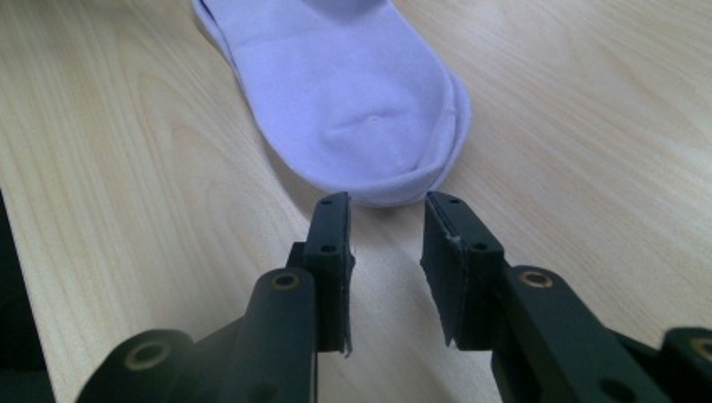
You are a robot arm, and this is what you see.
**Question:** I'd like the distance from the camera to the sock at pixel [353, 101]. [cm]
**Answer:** Approximately 15.0 centimetres.

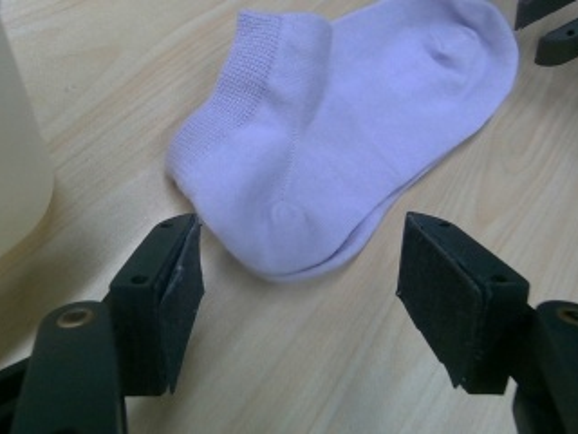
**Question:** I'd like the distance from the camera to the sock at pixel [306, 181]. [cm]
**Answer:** Approximately 15.1 centimetres.

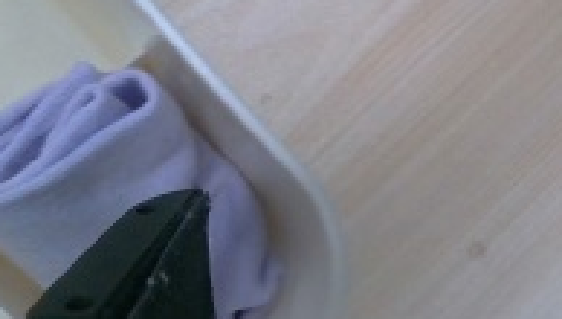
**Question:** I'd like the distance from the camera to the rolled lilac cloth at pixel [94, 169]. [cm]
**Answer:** Approximately 11.6 centimetres.

